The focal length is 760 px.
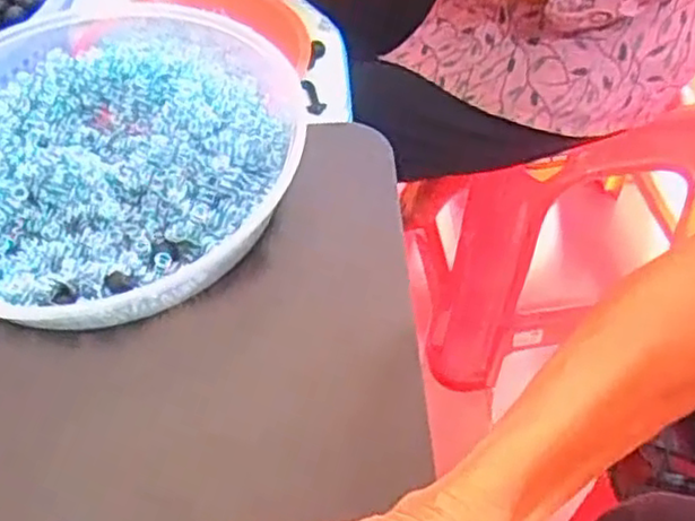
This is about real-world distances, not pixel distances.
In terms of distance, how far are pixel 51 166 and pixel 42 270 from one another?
6.7 centimetres

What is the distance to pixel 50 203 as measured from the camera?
1.327 feet

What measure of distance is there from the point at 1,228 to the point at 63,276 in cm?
5.0

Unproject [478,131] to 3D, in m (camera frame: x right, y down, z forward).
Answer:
(0.134, -0.132, 0.783)

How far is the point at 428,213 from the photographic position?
1.199 meters

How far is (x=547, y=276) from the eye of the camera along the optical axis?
4.920 feet

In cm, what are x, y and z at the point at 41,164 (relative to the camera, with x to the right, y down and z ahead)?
(-17.0, -5.3, 41.5)

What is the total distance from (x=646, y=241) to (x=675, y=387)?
4.062ft

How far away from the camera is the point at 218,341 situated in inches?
14.87

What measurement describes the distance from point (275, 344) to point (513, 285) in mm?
701

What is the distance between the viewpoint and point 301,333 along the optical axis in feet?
1.251

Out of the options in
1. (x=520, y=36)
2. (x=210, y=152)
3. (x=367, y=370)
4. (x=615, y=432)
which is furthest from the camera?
(x=520, y=36)

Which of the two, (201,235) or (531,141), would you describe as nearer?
(201,235)

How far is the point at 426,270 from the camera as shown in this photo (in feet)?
4.023

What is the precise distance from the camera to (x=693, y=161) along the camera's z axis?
0.922 meters

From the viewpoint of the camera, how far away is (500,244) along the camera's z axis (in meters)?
0.980

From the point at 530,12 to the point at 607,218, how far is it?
2.564 feet

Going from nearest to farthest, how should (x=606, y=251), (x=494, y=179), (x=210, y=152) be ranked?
(x=210, y=152)
(x=494, y=179)
(x=606, y=251)

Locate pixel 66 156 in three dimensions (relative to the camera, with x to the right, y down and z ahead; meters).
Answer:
(-0.157, -0.058, 0.417)

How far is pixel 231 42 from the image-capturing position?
452 millimetres

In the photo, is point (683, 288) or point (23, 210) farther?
point (23, 210)

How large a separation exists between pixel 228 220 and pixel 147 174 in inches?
2.30

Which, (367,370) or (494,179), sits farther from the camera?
(494,179)
